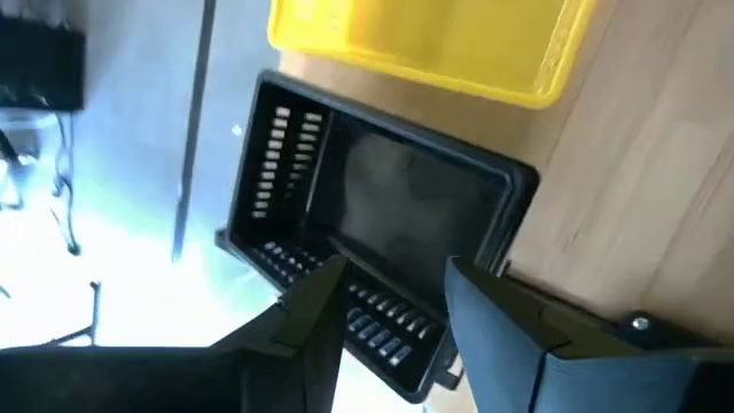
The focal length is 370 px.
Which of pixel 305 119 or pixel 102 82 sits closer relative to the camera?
pixel 305 119

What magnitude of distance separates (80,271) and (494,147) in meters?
3.06

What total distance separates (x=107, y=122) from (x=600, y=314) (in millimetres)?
2509

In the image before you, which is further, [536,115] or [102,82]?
[102,82]

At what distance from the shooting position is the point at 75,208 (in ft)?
7.83

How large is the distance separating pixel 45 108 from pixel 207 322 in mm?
1695

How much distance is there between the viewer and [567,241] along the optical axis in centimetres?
33.2

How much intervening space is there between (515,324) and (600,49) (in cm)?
32.2

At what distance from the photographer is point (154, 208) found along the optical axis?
2001mm

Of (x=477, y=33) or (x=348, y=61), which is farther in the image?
(x=477, y=33)

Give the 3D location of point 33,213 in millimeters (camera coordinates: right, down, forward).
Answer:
(-2432, 30, 2660)

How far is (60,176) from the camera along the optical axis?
241.5 centimetres

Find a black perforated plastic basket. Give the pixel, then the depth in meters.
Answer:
(373, 224), 0.253 meters

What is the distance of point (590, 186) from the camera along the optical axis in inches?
12.50

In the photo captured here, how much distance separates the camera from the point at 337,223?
265mm

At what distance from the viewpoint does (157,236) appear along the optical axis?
2030 mm

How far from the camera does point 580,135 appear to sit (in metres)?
0.32

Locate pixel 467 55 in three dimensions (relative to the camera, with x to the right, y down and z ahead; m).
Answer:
(0.057, -0.090, 0.215)
